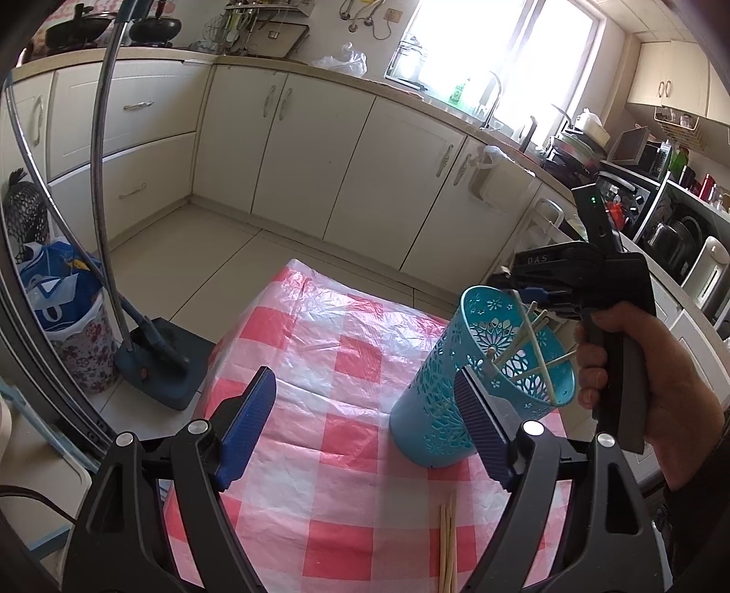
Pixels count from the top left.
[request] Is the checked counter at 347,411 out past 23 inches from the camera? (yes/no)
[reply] No
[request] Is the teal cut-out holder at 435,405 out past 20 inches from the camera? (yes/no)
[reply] No
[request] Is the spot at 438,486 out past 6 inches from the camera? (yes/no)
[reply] Yes
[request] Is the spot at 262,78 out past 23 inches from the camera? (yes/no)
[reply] Yes
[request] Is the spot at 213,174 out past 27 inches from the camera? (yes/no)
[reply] Yes
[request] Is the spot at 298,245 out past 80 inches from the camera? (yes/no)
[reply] No
